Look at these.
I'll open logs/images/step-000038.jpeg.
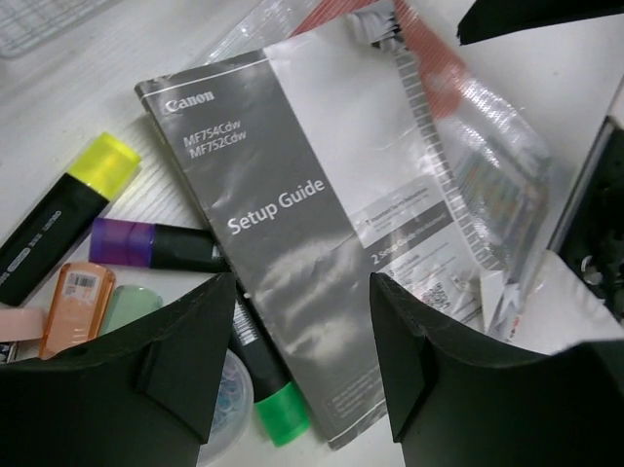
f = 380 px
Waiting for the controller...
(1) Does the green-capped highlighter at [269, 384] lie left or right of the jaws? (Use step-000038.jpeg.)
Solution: Left.
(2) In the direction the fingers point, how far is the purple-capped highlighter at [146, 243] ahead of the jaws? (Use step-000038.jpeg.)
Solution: Approximately 0.055 meters.
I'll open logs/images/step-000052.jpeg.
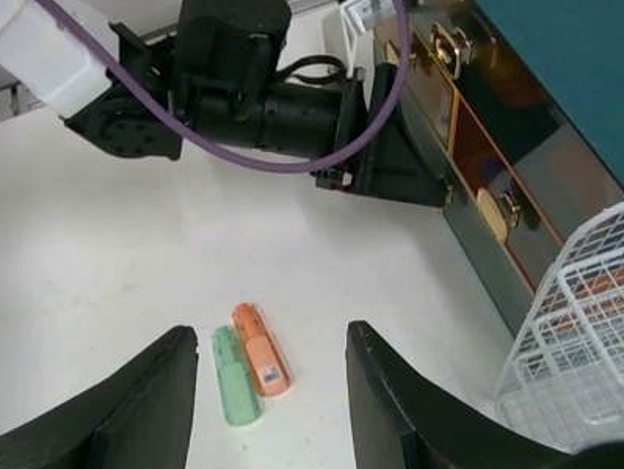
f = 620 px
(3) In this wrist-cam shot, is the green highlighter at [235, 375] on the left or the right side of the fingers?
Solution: Left.
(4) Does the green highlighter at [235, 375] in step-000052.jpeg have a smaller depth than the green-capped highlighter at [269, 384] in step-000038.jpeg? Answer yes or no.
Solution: No.
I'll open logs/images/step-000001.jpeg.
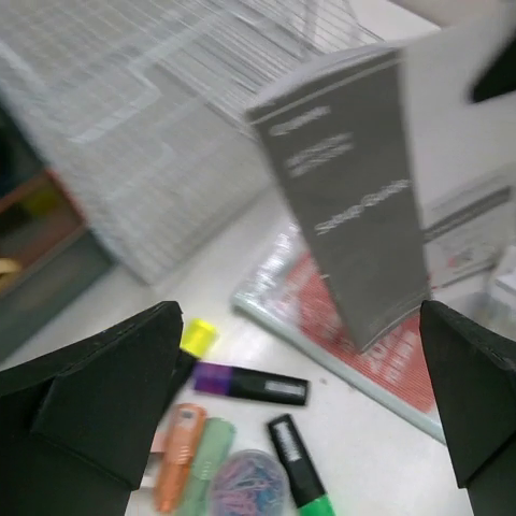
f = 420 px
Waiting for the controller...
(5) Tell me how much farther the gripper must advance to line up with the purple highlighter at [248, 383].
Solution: Approximately 0.073 meters.
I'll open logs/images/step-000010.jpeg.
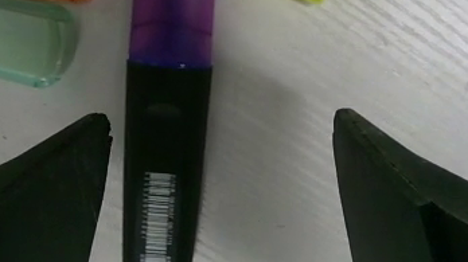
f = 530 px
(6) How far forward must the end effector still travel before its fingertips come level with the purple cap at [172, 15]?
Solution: Approximately 0.033 meters.
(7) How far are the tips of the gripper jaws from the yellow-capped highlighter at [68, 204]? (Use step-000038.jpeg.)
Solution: Approximately 0.145 meters.
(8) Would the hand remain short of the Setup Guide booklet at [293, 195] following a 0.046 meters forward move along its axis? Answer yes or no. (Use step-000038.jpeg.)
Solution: Yes.
